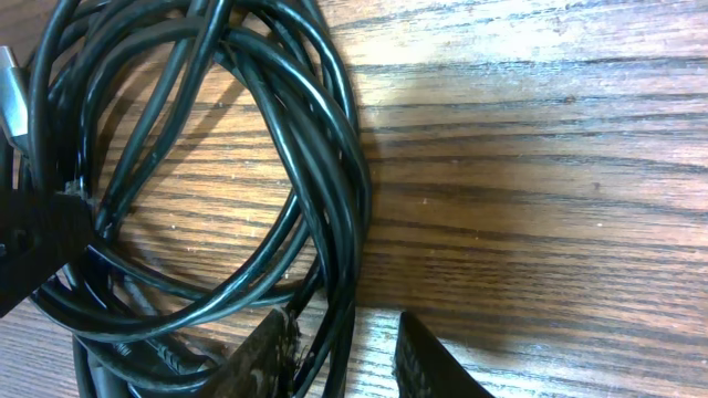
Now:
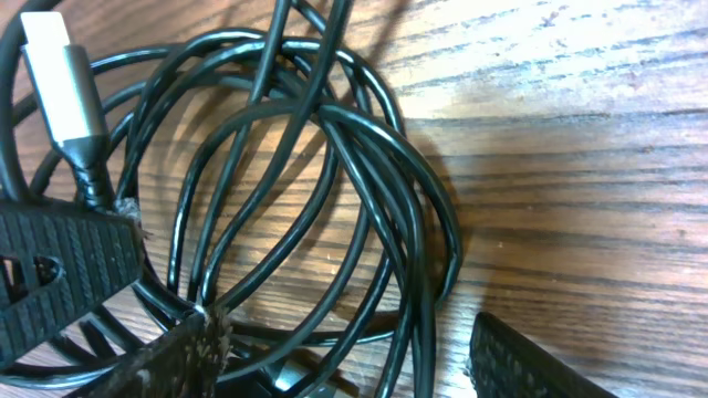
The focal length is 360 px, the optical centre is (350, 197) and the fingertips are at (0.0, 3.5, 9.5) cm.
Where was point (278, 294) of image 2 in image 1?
[194, 261]
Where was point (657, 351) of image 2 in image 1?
[569, 305]
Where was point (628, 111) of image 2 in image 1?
[553, 58]
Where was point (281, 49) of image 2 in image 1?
out of view
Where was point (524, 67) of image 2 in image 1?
[452, 9]
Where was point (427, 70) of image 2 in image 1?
[351, 9]
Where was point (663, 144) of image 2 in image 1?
[583, 93]
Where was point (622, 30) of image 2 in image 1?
out of view
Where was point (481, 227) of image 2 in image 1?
[405, 182]
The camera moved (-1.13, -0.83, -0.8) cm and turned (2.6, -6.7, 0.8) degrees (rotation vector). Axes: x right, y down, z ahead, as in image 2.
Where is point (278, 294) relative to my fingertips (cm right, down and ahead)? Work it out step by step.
Same point in image 1: (194, 261)
Lens distortion: small
With the camera's turn undone = (194, 261) rotated by (-2.6, 6.7, -0.8) degrees = (242, 277)
Disparity in x = 242 - 278 = -36 px
Pixels from centre = 242 - 350 = -108 px
Depth = (focal length * move right - pixels from centre * move ahead) / disparity = (360 * (-1.13) - (-108) * (-0.8)) / (-36) = (-406.8 - 86.4) / (-36) = -493.2 / (-36) = 13.7 cm
Right of the camera = (x - centre x) * depth / focal length = (278 - 350) * 13.7 / 360 = -2.7 cm
Down from the camera = (y - centre y) * depth / focal length = (294 - 197) * 13.7 / 360 = 3.7 cm
Offset = (right, down, depth) - fingertips = (-2.7, 3.7, 13.7) - (0.0, 3.5, 9.5) = (-2.7, 0.2, 4.2) cm
Between the fingers? no
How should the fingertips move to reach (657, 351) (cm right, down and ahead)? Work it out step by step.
Same point in image 1: (569, 305)
Lens distortion: small
With the camera's turn undone = (569, 305) rotated by (-2.6, 6.7, -0.8) degrees = (637, 329)
Disparity in y = 329 - 351 = -22 px
Pixels from centre = 329 - 197 = 132 px
Depth = (focal length * move down - pixels from centre * move ahead) / disparity = (360 * (-0.83) - 132 * (-0.8)) / (-22) = (-298.8 - (-105.6)) / (-22) = -193.2 / (-22) = 8.8 cm
Right of the camera = (x - centre x) * depth / focal length = (657 - 350) * 8.8 / 360 = 7.5 cm
Down from the camera = (y - centre y) * depth / focal length = (351 - 197) * 8.8 / 360 = 3.8 cm
Offset = (right, down, depth) - fingertips = (7.5, 3.8, 8.8) - (0.0, 3.5, 9.5) = (7.5, 0.3, -0.7) cm
Between the fingers? no
